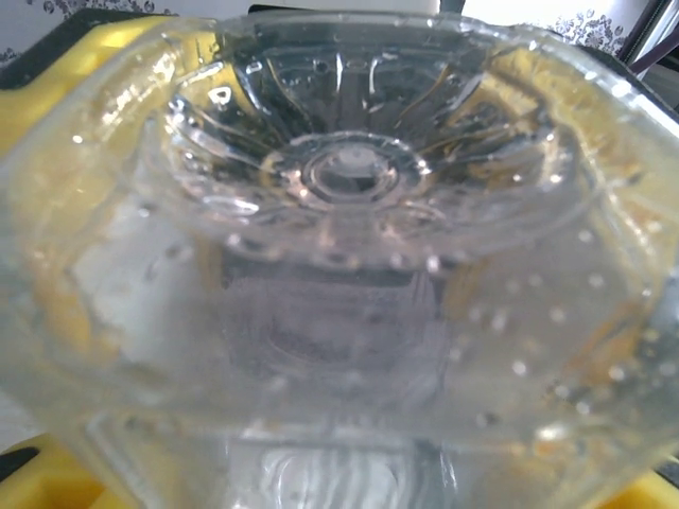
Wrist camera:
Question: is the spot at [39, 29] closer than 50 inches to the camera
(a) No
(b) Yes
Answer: b

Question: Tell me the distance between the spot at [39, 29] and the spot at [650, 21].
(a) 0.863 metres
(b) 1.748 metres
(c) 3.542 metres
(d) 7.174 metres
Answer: a

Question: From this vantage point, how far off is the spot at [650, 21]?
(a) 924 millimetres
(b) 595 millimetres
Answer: b

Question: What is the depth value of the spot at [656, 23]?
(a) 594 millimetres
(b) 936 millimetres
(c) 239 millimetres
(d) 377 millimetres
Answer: a

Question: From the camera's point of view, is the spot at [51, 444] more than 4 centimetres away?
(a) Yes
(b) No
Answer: a

